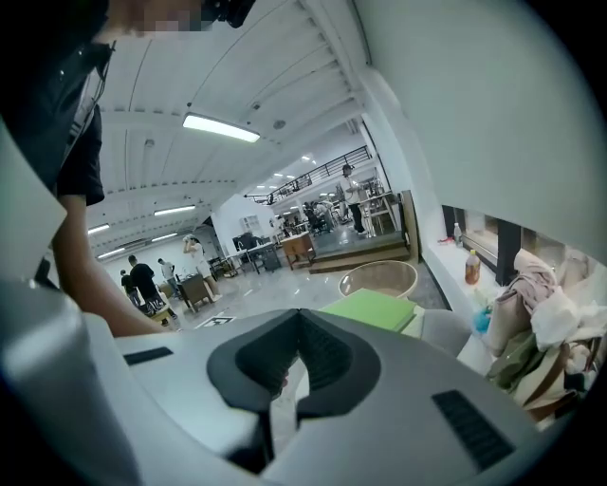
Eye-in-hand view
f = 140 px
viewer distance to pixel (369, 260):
2228 millimeters.
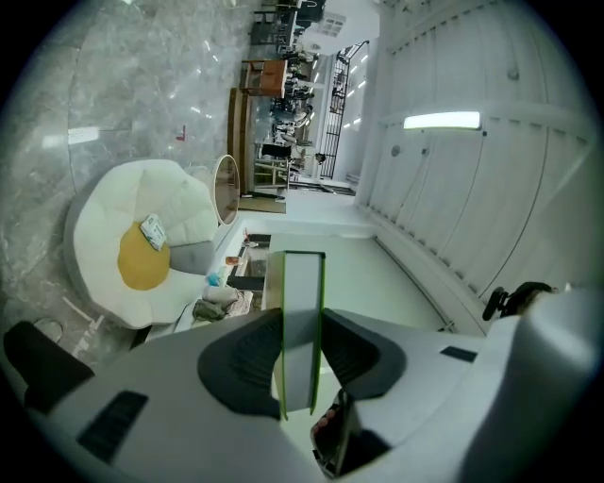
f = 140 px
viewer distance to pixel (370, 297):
1252 millimeters.
